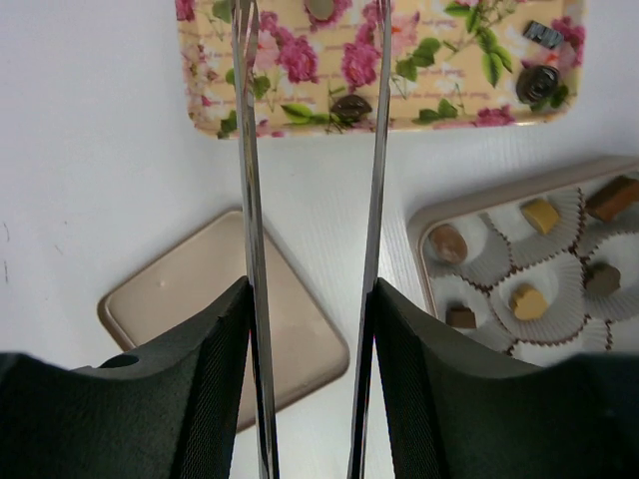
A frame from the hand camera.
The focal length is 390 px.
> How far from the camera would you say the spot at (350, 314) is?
Approximately 35.5 cm
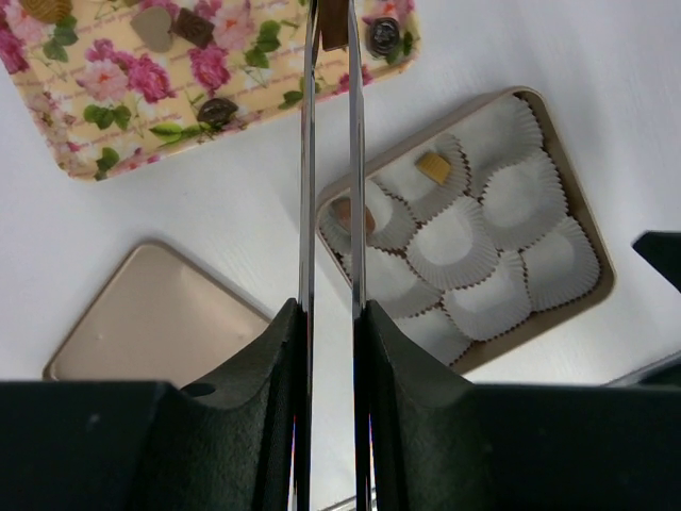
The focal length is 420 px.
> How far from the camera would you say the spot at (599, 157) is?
Approximately 35.1 cm
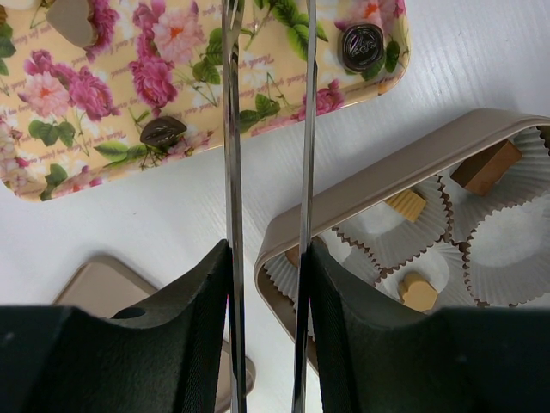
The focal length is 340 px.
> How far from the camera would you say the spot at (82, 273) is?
Approximately 28.9 cm
